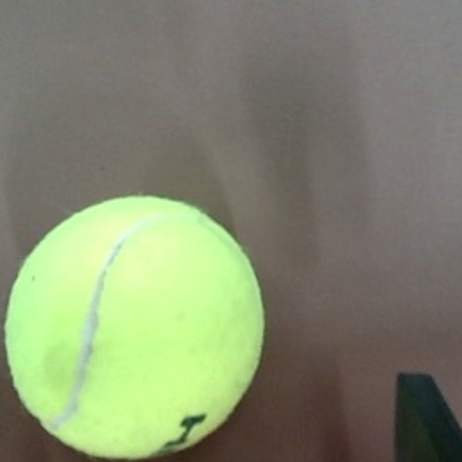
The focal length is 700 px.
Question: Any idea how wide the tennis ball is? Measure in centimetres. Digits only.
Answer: 6.2

